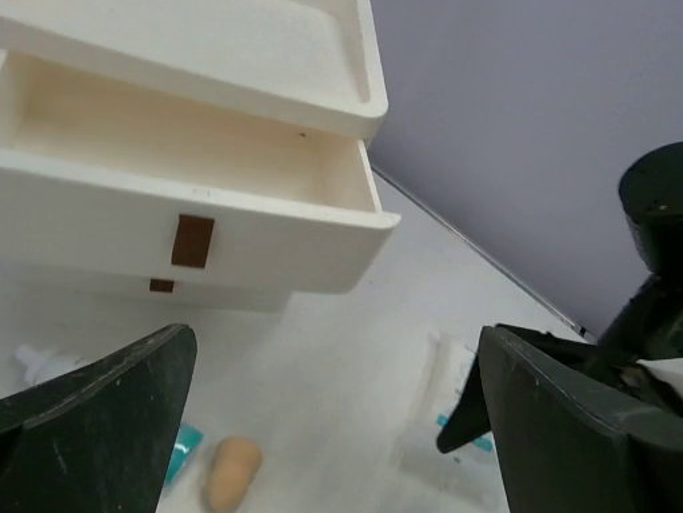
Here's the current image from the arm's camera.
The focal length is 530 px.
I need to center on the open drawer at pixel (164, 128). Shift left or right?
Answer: left
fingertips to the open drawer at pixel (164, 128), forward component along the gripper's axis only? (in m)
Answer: 0.275
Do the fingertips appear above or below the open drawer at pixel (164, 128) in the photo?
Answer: below
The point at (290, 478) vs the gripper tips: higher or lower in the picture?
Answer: lower
